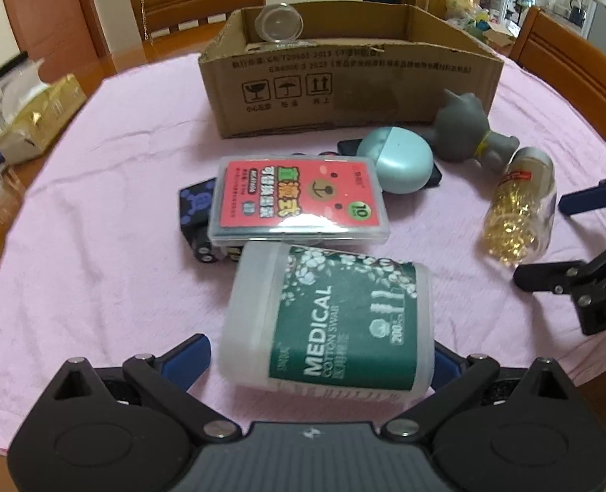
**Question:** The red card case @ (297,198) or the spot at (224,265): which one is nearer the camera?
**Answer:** the red card case @ (297,198)

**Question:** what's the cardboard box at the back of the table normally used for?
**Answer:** it's normally used for packing, storing or shipping things.

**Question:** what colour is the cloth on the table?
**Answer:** light pink

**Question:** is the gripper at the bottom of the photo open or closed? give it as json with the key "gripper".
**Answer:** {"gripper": "open"}

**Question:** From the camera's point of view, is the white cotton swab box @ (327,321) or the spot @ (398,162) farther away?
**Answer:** the spot @ (398,162)

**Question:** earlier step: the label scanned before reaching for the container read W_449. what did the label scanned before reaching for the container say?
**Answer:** the scanned label said W_449.

